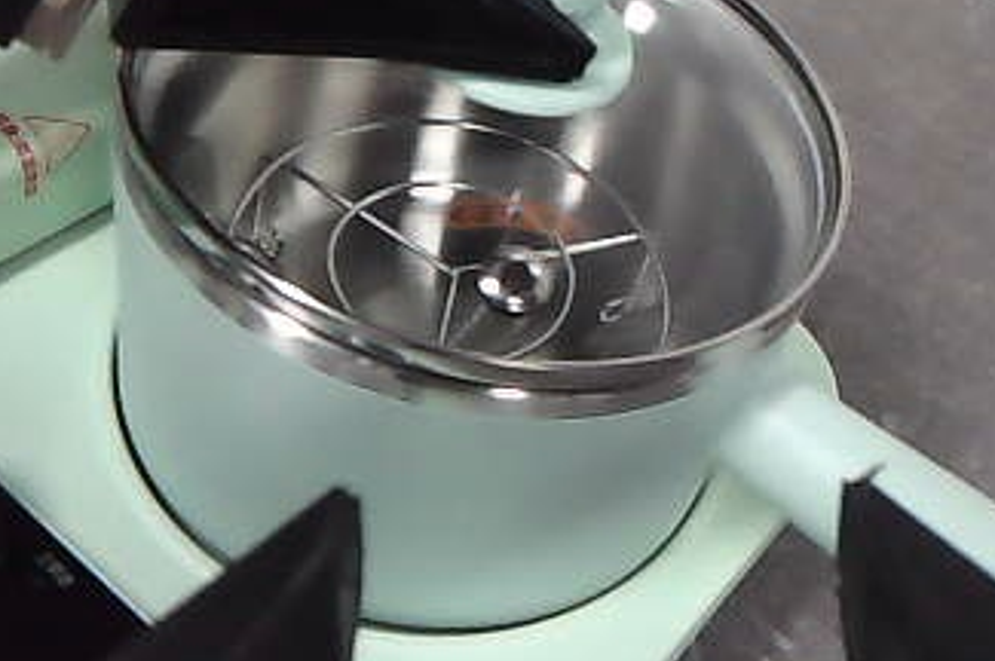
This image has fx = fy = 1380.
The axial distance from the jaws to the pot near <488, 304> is 21 cm.
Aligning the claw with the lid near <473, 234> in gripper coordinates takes 3 cm left and 6 cm down.
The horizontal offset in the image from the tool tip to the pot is 3 cm left.
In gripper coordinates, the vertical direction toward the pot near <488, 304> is down.
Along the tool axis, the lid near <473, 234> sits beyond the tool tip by 22 cm.
